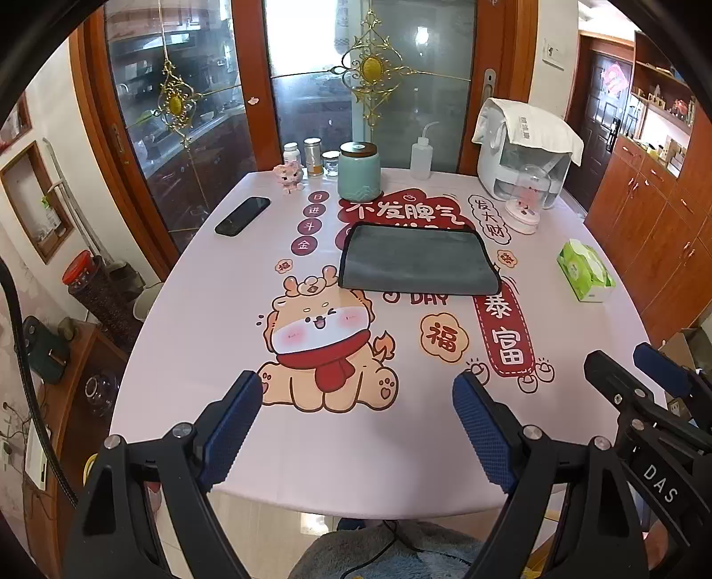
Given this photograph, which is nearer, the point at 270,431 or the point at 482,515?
the point at 270,431

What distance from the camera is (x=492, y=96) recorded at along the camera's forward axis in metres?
0.580

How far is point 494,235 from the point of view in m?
0.581

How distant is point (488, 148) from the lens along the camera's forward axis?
2.032 ft

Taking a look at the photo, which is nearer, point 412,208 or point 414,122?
point 412,208

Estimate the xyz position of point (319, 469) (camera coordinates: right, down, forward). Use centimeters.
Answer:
(-4.4, 21.2, 29.9)

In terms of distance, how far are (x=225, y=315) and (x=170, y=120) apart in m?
0.870

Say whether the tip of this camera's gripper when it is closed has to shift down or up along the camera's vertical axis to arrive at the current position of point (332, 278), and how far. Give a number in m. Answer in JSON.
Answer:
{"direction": "up", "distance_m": 0.078}

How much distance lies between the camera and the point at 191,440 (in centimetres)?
6.6

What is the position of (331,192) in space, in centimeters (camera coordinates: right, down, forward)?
(-6.3, -29.8, 70.2)

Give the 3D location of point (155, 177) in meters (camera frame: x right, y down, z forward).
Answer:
(-0.882, -0.554, 0.884)

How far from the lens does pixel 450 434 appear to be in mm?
322

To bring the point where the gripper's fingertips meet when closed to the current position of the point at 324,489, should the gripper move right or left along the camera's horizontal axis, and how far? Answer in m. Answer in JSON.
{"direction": "left", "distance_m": 0.037}

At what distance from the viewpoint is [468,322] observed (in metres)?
0.433

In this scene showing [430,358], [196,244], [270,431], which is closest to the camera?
[270,431]

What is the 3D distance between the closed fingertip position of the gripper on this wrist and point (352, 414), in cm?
24.5

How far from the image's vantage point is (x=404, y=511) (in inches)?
10.29

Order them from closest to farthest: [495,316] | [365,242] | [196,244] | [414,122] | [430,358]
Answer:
[430,358] → [495,316] → [365,242] → [196,244] → [414,122]

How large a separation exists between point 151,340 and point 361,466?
17.19 inches

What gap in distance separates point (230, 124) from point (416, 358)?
94.4 cm

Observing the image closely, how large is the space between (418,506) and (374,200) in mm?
657

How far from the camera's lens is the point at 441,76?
0.574m

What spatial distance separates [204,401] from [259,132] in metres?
0.793

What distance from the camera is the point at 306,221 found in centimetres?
61.7

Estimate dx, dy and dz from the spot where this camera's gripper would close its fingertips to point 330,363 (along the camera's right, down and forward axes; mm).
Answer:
(-35, 55, 265)

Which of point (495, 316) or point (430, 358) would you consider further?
point (495, 316)

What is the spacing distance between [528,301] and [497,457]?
48.8 centimetres
